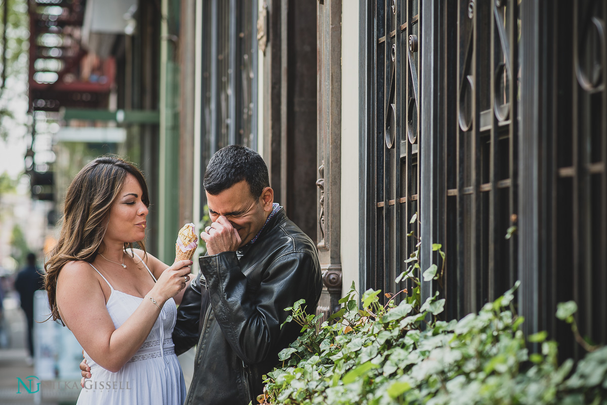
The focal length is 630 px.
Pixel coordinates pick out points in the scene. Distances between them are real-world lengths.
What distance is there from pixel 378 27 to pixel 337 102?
652 millimetres

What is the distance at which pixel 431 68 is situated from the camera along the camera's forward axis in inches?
98.8

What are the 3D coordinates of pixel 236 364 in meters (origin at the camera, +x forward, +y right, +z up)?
(2.77, -0.29, -0.71)

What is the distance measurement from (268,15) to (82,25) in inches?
476

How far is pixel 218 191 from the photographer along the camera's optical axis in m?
2.76

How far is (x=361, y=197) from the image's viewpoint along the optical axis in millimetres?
3354

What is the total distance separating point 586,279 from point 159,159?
9652mm

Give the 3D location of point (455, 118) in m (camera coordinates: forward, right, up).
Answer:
(2.42, 0.58, 0.32)

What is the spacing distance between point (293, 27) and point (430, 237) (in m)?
2.72

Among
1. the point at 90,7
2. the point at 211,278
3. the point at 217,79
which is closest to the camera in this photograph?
the point at 211,278

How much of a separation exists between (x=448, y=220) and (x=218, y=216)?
1.04 metres

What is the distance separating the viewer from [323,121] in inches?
157

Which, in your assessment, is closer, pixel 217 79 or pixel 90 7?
pixel 217 79

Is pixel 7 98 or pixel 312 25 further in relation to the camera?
pixel 7 98

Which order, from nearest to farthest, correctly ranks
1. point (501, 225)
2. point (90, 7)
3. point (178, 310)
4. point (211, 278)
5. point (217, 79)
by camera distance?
point (501, 225) → point (211, 278) → point (178, 310) → point (217, 79) → point (90, 7)

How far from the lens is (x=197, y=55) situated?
7918 millimetres

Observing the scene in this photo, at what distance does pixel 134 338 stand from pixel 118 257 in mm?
594

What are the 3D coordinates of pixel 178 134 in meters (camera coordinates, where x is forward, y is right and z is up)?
(9.60, -1.90, 1.03)

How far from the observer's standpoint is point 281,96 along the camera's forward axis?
4.83m

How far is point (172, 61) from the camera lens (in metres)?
9.40

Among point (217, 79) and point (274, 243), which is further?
point (217, 79)

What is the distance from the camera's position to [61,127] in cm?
1088

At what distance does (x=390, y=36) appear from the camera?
312cm
